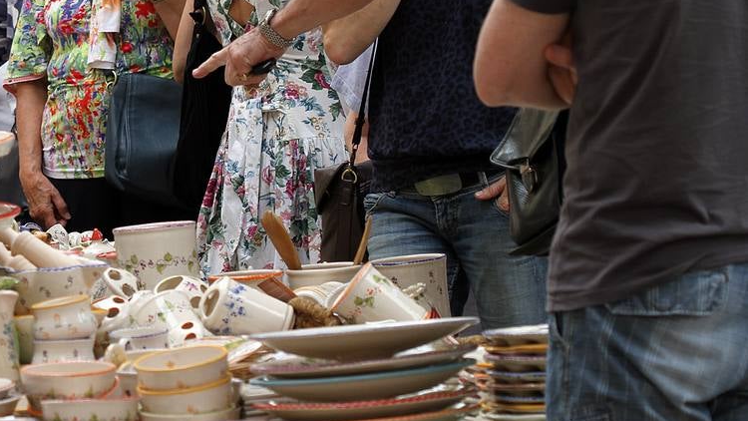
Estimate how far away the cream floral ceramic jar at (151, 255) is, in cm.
606.5
